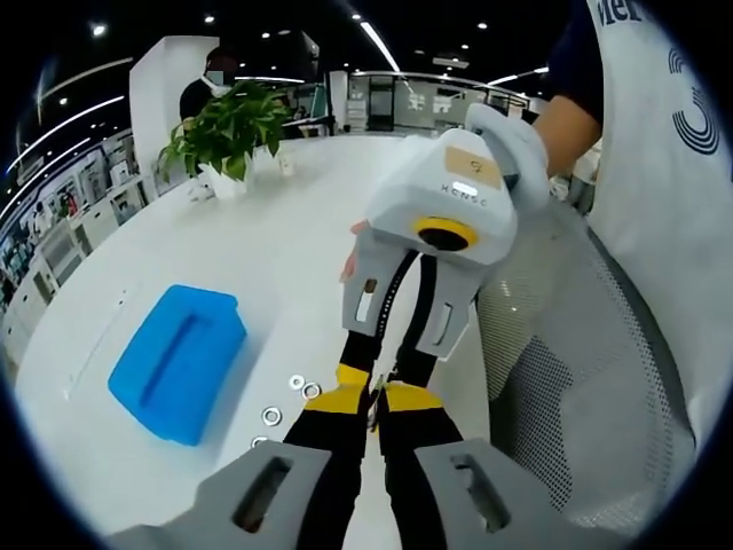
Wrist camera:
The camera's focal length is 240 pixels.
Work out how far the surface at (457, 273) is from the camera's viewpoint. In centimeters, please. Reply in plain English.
The distance from the camera to the surface at (457, 273) is 14.4 cm.
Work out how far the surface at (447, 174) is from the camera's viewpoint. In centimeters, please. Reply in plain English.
The distance from the camera to the surface at (447, 174) is 8.4 cm.
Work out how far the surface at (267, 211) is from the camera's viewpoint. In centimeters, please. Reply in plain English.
The distance from the camera to the surface at (267, 211) is 51.4 cm.
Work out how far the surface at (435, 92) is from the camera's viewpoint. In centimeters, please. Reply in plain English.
The distance from the camera to the surface at (435, 92) is 475.4 cm.
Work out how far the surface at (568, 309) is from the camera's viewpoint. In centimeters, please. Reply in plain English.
The distance from the camera to the surface at (568, 309) is 19.1 cm.
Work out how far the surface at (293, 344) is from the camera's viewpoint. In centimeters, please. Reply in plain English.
The distance from the camera to the surface at (293, 344) is 24.8 cm.
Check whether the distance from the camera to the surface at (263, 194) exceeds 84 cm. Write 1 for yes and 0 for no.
0
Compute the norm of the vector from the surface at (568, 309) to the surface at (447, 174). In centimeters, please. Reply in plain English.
Measured in 3D, the distance from the surface at (568, 309) to the surface at (447, 174) is 22.4 cm.
